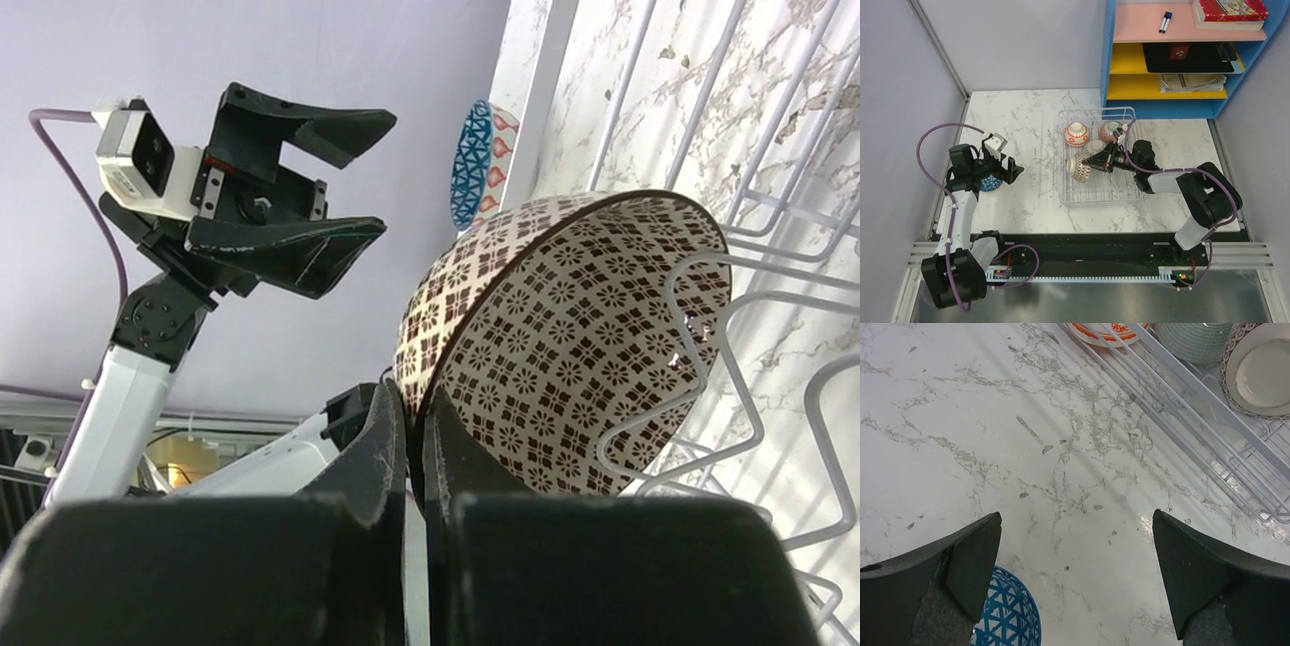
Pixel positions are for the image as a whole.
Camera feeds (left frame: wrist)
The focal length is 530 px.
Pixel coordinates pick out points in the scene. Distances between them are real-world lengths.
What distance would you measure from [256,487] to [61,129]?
49.3 cm

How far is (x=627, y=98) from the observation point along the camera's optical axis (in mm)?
341

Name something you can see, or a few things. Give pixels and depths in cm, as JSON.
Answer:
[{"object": "brown-patterned bowl", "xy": [566, 337], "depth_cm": 18.0}]

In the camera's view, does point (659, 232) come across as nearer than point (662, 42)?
Yes

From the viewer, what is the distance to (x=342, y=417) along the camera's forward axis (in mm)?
507

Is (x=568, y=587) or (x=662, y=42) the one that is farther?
(x=662, y=42)

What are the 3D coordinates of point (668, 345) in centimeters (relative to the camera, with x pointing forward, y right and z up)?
(17.5, 8.0, -0.7)

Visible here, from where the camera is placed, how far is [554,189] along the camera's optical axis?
17.07 inches

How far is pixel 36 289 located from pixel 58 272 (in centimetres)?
4.2

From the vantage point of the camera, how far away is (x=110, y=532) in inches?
1.29

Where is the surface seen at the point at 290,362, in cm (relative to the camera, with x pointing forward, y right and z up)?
(84.9, -22.1, -6.2)

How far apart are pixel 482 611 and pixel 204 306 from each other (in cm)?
45.9

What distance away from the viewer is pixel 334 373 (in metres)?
0.87

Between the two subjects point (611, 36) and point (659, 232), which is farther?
point (611, 36)

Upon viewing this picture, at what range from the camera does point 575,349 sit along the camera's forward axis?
7.18 inches

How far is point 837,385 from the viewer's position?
0.19 m

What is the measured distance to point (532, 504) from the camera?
0.03 m

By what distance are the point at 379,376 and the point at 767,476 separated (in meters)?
0.71
